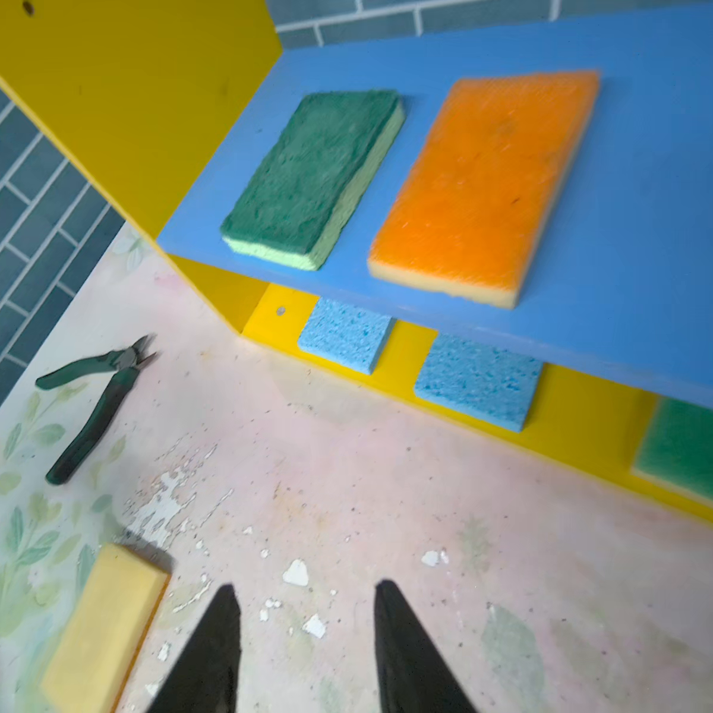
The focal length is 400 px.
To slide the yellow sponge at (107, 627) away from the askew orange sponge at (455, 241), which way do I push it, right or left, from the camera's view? Left.
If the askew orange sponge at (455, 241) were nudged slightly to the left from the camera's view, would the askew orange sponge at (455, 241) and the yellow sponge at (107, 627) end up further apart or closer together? Closer together.
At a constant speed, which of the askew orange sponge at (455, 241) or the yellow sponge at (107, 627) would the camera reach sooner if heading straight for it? The askew orange sponge.
